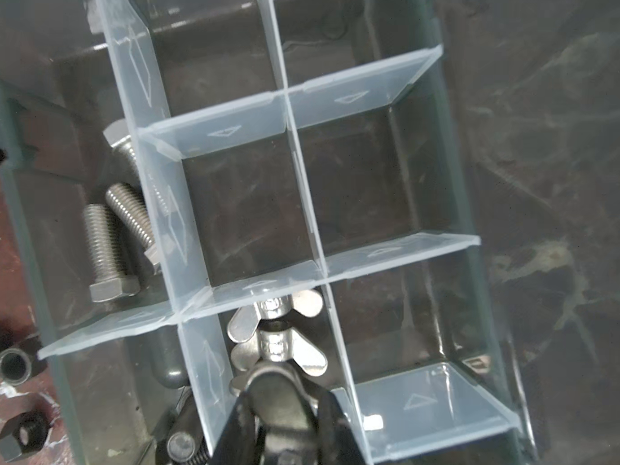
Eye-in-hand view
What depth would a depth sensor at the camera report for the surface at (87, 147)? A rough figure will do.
Estimated at 166 mm.
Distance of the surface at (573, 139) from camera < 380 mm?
yes
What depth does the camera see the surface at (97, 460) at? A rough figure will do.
Roughly 136 mm from the viewpoint.
